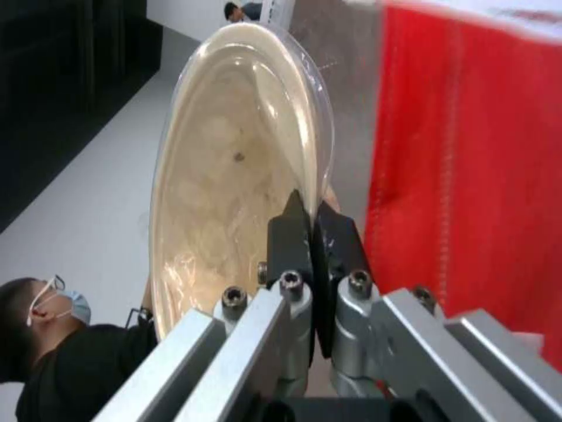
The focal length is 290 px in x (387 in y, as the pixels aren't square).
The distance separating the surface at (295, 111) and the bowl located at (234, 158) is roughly 2.6 in.
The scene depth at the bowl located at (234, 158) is 7.4 in.
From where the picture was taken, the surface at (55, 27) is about 141.5 in away.
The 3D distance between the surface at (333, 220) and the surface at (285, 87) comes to 2.1 in.
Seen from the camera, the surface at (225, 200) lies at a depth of 7.9 in.
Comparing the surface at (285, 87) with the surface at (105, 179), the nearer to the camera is the surface at (285, 87).
